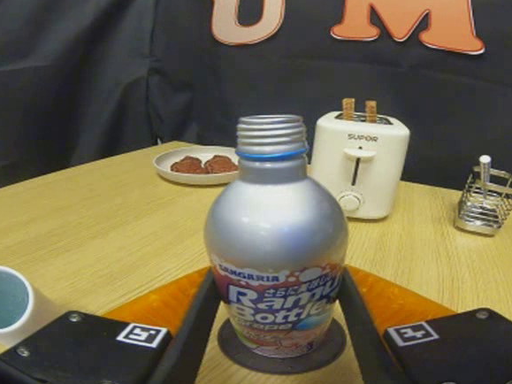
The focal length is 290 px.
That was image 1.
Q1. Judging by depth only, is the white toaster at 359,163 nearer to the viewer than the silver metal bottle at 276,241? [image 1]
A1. No.

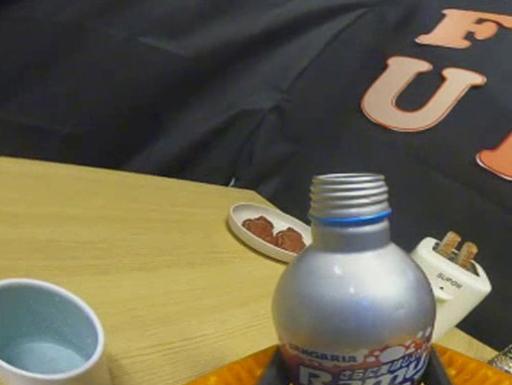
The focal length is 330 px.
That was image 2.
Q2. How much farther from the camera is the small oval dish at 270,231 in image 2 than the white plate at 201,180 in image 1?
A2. 0.112 m.

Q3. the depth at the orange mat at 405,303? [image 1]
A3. 0.101 m.

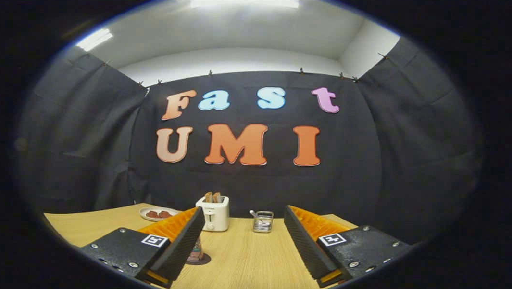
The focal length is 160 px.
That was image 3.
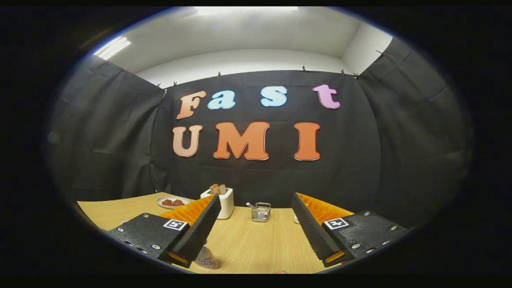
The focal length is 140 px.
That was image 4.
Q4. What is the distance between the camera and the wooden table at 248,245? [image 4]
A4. 0.370 m.

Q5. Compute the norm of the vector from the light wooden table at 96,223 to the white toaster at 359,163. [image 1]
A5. 0.372 m.

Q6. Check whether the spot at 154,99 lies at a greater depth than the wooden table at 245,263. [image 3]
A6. Yes.

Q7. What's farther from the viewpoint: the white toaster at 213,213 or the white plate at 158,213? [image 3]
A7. The white plate.

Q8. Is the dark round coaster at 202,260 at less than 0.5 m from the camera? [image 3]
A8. Yes.

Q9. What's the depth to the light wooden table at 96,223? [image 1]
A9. 0.357 m.

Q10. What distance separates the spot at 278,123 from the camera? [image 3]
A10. 0.938 m.

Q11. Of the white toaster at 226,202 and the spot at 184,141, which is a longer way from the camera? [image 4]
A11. The spot at 184,141.

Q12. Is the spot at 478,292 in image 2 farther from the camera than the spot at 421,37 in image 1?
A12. No.

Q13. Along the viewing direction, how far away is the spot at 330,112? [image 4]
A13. 0.847 m.

